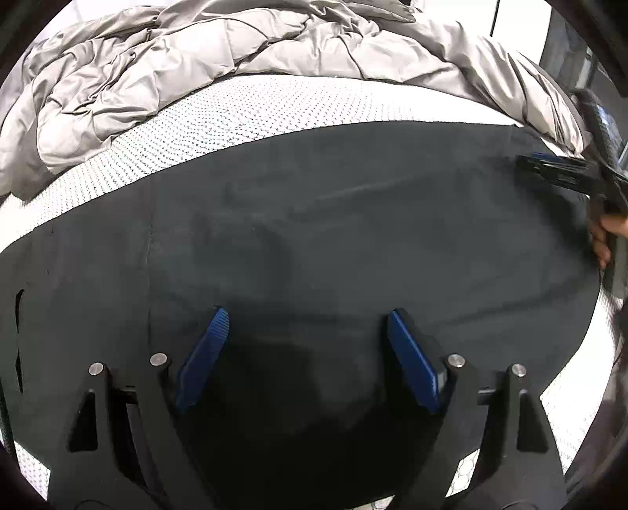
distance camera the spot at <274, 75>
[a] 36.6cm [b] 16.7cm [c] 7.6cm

[a]

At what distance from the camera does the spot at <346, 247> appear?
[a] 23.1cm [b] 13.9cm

[b]

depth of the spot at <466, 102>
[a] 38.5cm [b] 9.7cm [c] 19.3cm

[a]

